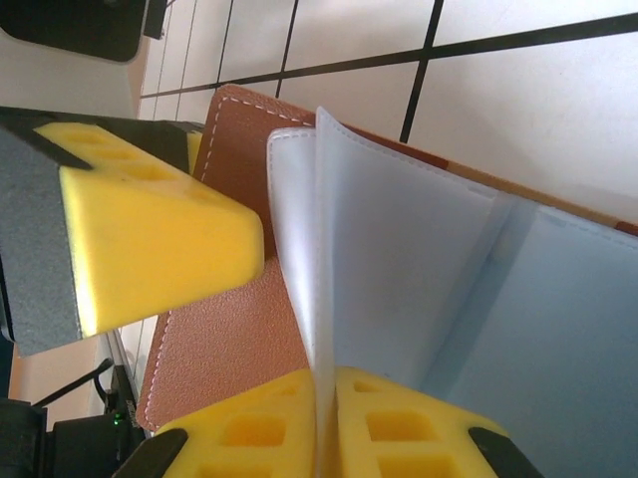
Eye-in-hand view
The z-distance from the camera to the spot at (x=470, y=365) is 0.096m.
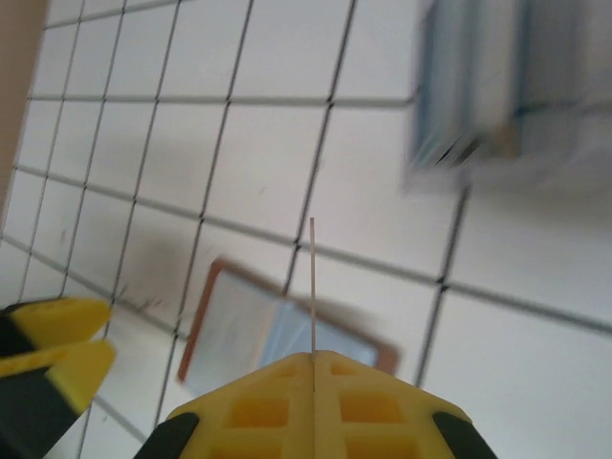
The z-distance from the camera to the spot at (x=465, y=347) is 0.198m.
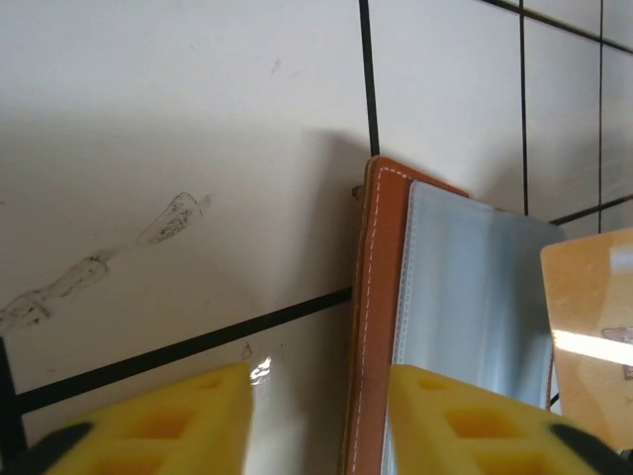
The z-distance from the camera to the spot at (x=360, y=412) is 0.101m.
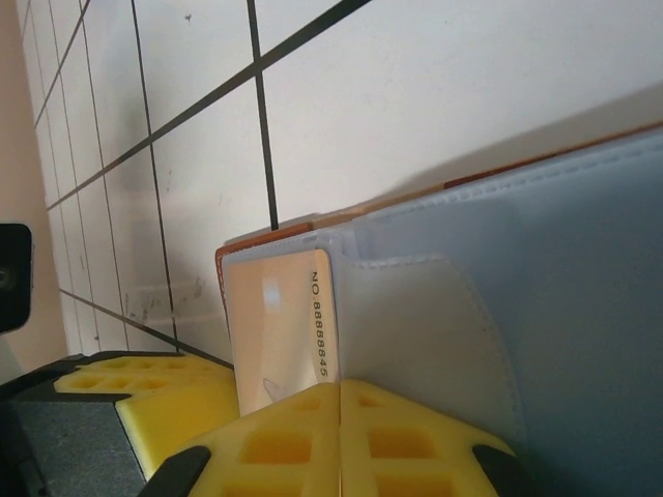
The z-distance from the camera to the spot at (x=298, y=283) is 0.103m.
